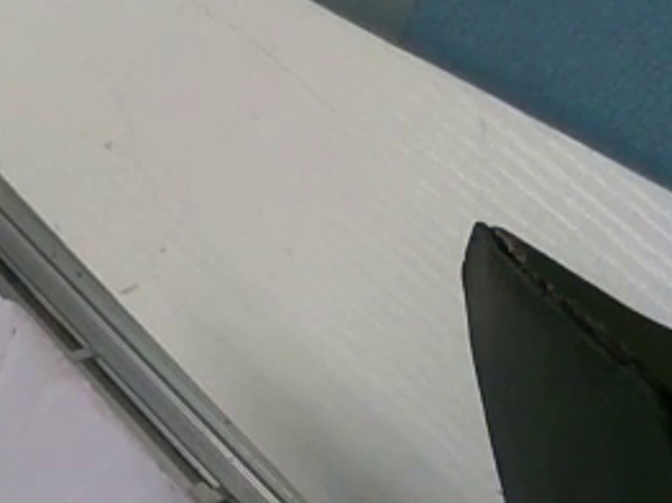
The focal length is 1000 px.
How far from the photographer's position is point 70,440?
32.3 cm

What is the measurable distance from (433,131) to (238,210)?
6.4cm

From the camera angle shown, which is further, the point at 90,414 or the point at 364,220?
the point at 90,414

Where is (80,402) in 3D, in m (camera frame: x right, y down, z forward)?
(-0.082, 0.048, 0.321)

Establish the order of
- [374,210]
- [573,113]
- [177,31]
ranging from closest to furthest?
[573,113], [374,210], [177,31]

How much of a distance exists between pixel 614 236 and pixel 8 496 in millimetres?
214

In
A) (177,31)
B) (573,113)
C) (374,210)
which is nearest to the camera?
(573,113)

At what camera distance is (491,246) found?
0.473 ft

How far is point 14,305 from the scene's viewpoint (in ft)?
1.09

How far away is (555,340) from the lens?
11.4 centimetres

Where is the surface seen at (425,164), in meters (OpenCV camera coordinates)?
(0.024, -0.024, 0.271)

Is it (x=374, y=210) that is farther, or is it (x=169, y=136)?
(x=169, y=136)

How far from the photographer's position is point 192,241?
1.001ft

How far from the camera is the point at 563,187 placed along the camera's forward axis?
25.5 centimetres

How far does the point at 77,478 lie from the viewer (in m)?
0.32

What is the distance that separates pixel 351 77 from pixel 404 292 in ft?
0.20

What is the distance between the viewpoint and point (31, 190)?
1.092 feet

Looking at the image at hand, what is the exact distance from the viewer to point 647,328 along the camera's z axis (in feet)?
0.35

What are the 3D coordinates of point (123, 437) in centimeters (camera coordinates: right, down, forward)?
(-6.6, 5.7, 31.4)

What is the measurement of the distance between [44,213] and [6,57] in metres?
0.06

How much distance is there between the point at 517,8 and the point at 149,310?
0.14 m

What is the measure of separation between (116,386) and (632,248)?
0.16m
